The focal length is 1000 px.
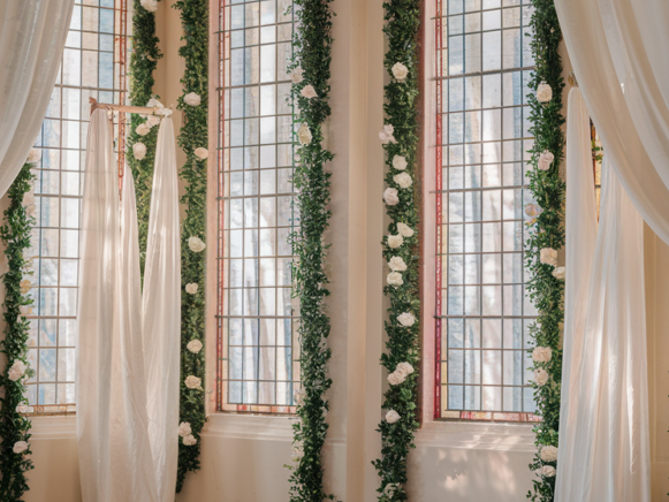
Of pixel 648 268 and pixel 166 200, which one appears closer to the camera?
pixel 648 268

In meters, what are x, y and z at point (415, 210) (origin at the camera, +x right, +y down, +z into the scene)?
(0.51, -0.26, 6.35)

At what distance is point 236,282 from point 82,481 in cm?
167

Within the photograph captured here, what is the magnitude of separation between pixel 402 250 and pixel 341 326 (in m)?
0.64

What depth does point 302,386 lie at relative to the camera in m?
6.48

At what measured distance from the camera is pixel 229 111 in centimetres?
710

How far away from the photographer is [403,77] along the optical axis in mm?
6342

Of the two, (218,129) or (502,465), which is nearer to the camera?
(502,465)

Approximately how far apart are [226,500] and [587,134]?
3.42m

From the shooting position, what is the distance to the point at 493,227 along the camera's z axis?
246 inches

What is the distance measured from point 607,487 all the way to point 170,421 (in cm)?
289

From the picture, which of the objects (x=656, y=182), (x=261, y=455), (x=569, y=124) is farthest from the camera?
(x=261, y=455)

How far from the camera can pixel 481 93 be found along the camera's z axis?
20.8 ft

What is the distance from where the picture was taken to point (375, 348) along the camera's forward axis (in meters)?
6.38

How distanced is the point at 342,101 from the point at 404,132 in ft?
1.56

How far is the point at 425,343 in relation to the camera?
250 inches

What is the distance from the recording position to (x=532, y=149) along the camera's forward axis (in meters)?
6.00

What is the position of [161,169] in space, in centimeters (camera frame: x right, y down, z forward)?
(-117, -55, 674)

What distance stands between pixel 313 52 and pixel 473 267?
69.0 inches

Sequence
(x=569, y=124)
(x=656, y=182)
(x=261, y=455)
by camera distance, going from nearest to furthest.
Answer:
(x=656, y=182) → (x=569, y=124) → (x=261, y=455)

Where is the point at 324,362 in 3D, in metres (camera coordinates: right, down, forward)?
(-0.07, 0.71, 6.43)

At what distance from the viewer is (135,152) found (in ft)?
22.8

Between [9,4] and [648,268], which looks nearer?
[9,4]
